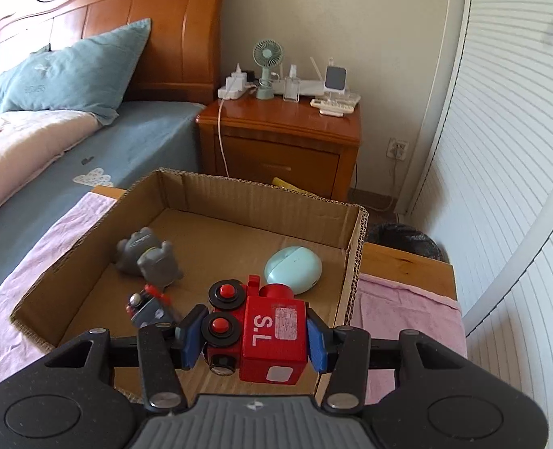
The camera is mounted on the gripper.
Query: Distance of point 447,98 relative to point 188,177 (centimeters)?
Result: 102.7 cm.
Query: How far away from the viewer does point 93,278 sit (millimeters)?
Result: 267 mm.
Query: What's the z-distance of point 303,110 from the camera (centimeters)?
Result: 89.5 cm.
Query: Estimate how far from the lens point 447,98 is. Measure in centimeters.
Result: 91.6 cm.
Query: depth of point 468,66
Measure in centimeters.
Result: 73.7 cm.
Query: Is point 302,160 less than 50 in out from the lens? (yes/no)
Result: Yes.
